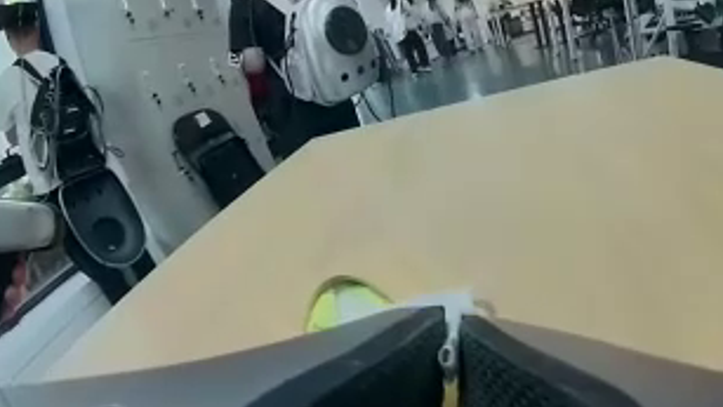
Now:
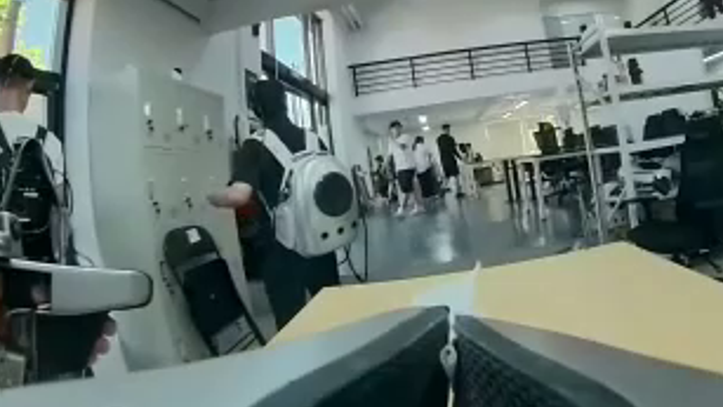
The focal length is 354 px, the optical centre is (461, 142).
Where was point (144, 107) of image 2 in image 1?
[120, 0]
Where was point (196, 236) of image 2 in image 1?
[206, 119]
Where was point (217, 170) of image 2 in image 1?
[217, 49]
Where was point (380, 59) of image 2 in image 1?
out of view
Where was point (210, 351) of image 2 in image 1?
hidden
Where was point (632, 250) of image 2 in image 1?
[674, 62]
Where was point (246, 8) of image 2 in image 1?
out of view
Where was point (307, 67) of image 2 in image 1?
out of view
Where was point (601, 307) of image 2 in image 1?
[636, 119]
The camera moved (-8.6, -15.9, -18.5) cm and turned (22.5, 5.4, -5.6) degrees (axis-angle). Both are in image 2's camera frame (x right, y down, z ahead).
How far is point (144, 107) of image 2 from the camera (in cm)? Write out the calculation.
Same point in image 1: (120, 0)
Lens distortion: too large to triangulate
Depth ≈ 154.1 cm
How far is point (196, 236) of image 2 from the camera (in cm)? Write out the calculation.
Same point in image 1: (206, 119)
Lens distortion: too large to triangulate
Depth ≈ 180.1 cm
